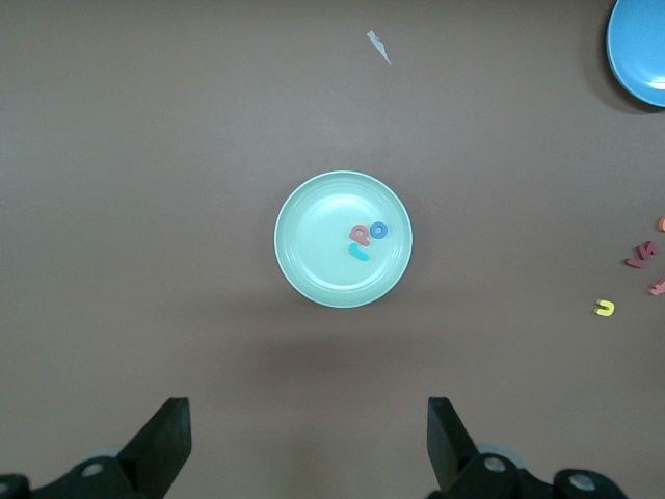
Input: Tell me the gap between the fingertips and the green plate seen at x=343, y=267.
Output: Approximately 44.1 centimeters.
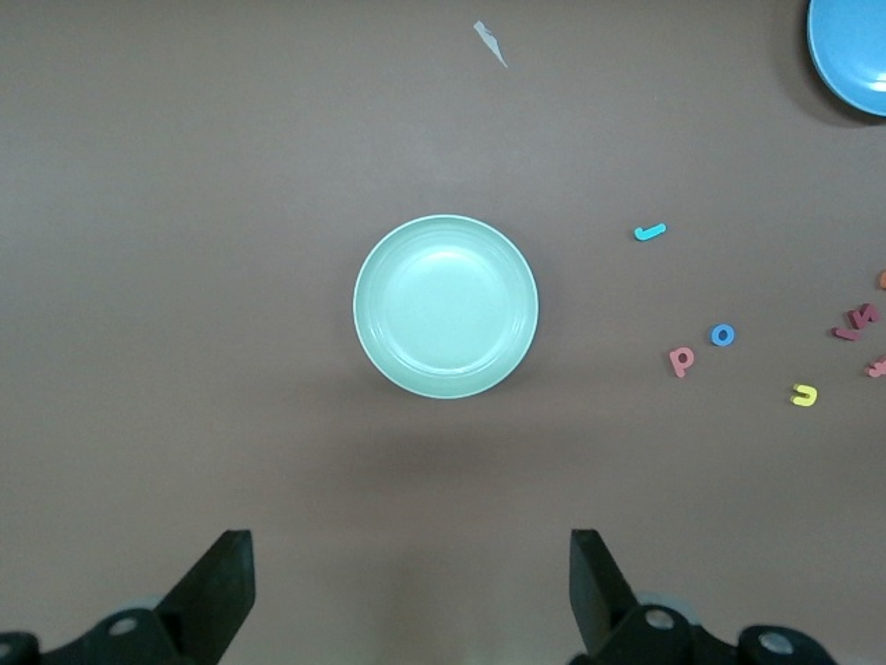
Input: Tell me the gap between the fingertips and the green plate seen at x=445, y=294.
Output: Approximately 44.1 centimeters.
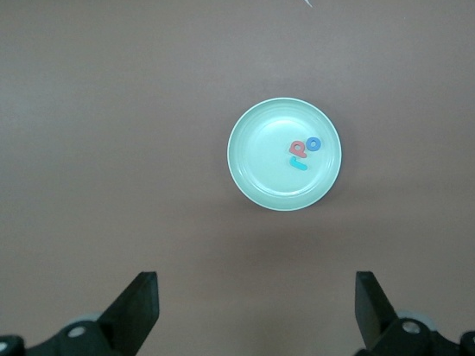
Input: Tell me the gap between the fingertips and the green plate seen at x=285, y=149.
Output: Approximately 43.9 centimeters.
